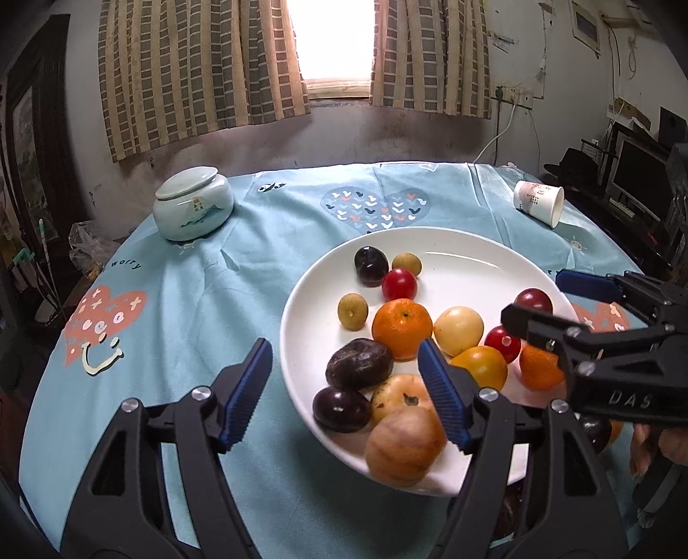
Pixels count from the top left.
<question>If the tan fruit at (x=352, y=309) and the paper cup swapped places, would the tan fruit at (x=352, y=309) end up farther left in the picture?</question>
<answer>No.</answer>
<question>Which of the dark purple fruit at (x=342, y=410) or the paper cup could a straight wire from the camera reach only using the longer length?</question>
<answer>The paper cup.</answer>
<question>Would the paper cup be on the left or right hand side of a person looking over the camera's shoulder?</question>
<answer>Right.</answer>
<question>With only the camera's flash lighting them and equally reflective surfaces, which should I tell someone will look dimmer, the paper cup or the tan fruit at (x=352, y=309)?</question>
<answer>The paper cup.</answer>
